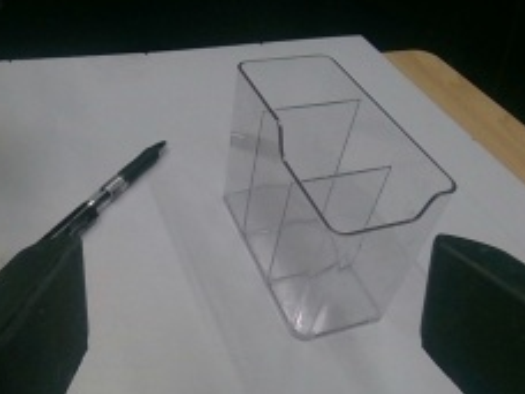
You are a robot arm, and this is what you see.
Input: How far is the black pen near 81,217 away from the organizer near 337,194 in centimeters? Answer in a sentence.
Output: Measured point to point, the black pen near 81,217 and the organizer near 337,194 are 16.0 cm apart.
Input: Is the organizer's width bigger than 23 cm? Answer yes or no.
Output: No.
Input: In this image, which is closer: the black pen or the organizer? Answer in a sentence.
Output: In the comparison between the black pen and the organizer, the closer to the camera is the organizer.
